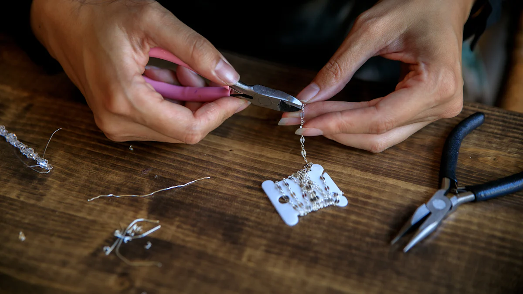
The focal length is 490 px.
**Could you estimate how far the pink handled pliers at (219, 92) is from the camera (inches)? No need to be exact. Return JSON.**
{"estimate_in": 14}

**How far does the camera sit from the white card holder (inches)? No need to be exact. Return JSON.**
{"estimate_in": 13}

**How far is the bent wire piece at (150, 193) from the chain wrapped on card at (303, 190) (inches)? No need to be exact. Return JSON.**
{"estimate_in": 4}

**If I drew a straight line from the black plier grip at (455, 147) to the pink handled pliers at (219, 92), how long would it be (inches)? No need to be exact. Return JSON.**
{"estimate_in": 7}

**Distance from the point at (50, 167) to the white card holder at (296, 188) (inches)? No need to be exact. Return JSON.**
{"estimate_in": 7}

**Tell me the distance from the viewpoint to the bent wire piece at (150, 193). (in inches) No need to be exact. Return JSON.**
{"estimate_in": 13}

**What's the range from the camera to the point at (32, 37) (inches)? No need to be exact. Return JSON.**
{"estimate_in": 16}

